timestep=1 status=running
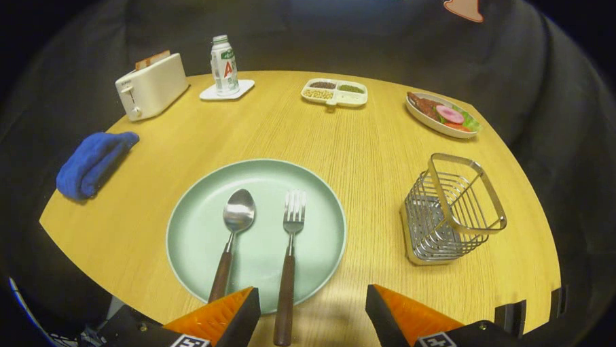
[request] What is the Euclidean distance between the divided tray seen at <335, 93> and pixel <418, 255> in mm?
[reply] 457
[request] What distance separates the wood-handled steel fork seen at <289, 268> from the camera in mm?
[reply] 194
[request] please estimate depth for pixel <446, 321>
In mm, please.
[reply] 71
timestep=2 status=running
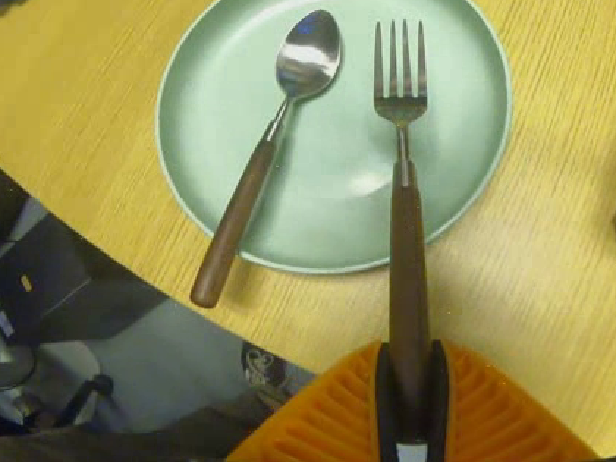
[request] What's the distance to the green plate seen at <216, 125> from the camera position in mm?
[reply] 292
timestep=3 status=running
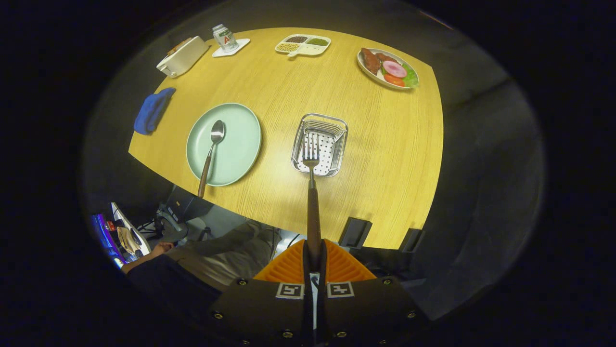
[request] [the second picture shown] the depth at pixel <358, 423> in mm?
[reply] 104
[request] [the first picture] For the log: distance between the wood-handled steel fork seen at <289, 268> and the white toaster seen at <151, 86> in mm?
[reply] 589
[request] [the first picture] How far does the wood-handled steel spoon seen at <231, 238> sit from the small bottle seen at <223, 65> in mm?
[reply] 482
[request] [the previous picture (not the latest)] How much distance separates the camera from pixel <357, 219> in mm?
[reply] 262
